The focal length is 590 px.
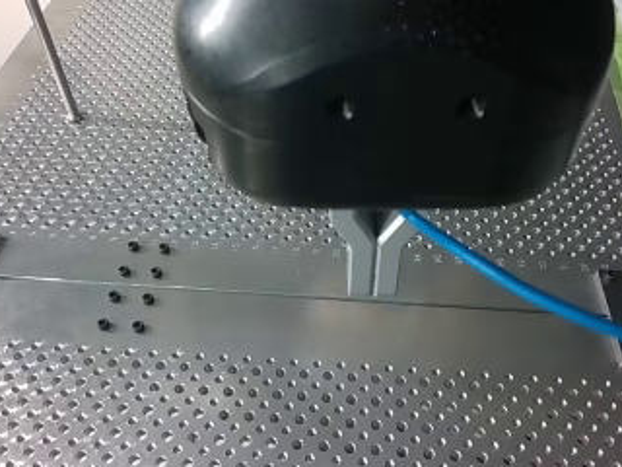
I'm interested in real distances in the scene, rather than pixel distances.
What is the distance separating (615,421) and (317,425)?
235 mm

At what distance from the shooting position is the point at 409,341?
1.669 ft

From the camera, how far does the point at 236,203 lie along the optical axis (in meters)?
0.623

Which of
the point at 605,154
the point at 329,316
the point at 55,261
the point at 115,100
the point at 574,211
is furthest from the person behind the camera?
the point at 115,100

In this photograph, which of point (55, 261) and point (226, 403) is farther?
point (55, 261)

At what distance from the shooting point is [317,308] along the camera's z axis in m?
0.533

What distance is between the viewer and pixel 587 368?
1.609 feet

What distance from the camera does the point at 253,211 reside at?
24.26 inches

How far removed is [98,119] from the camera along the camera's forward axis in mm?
718

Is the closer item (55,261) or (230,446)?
(230,446)

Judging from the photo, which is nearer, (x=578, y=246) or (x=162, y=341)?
(x=162, y=341)

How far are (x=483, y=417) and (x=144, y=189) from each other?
1.335 ft

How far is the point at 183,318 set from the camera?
52.6 centimetres

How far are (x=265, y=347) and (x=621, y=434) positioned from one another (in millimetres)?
292

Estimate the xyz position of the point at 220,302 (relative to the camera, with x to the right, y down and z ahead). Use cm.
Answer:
(-8.2, 6.3, 53.8)

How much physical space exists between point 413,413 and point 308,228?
0.216 m

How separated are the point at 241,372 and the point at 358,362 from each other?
3.86 inches

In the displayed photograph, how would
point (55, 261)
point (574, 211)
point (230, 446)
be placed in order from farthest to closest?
1. point (574, 211)
2. point (55, 261)
3. point (230, 446)

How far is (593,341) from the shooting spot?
0.508m

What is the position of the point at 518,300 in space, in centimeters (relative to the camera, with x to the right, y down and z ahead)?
(19.1, 6.2, 53.8)

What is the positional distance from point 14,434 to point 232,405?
6.49 inches

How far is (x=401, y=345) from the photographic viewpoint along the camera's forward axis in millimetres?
507

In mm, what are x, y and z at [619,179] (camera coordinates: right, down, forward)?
(340, -59, 647)
